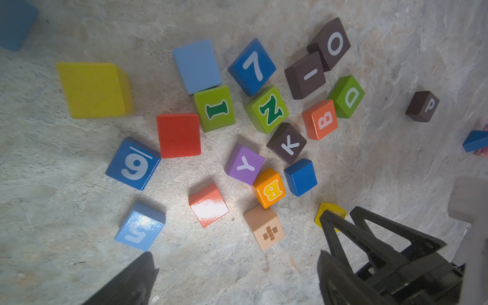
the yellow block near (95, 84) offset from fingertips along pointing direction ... 46 mm
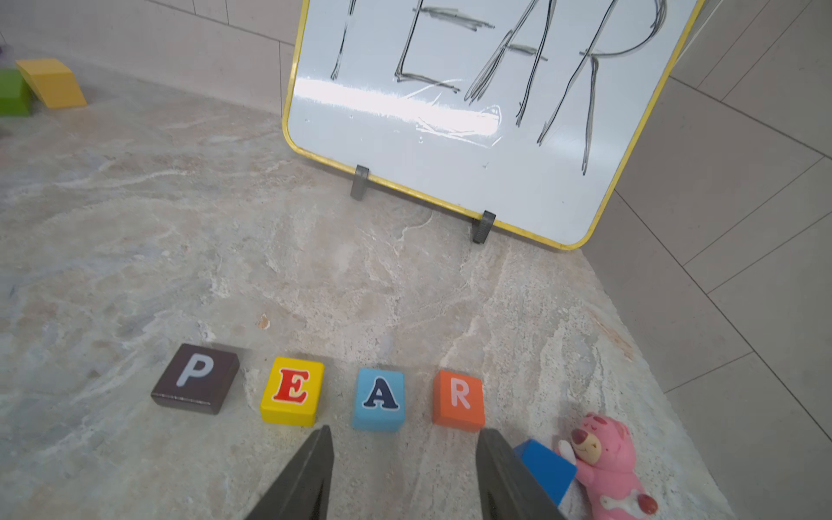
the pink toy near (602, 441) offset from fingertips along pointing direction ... 57 mm
